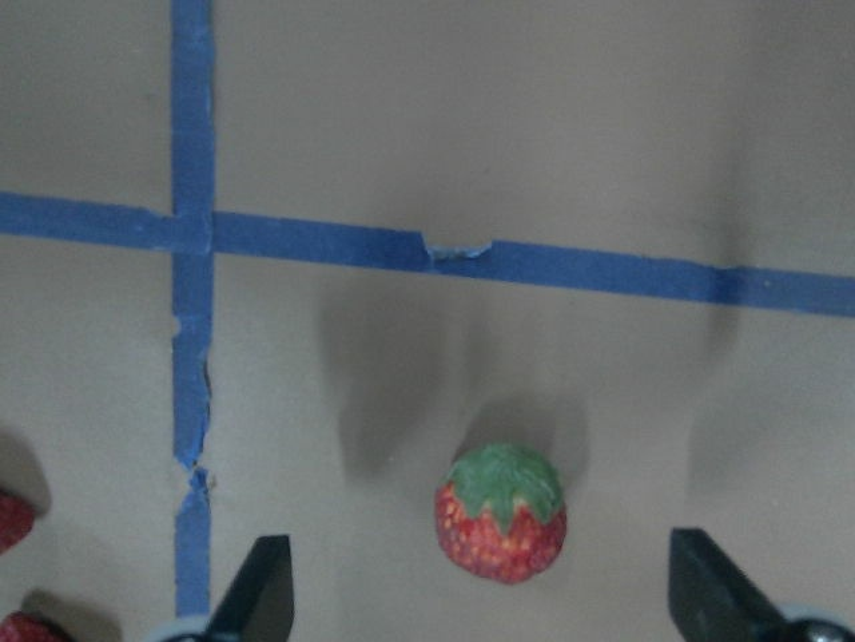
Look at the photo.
### How wide must the gripper open to fit around the strawberry at (500,511), in mm? Tell me briefly.
Side to side, the width of the strawberry at (500,511) is about 32 mm.

